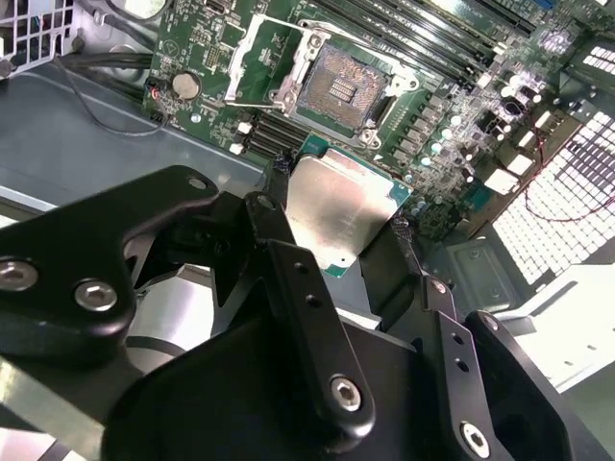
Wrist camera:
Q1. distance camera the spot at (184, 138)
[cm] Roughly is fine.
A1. 32 centimetres.

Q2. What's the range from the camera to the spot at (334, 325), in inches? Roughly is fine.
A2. 3 inches.

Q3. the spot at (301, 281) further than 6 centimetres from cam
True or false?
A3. True.

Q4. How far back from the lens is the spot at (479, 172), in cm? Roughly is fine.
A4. 33 centimetres.

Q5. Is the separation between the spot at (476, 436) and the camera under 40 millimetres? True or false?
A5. False.

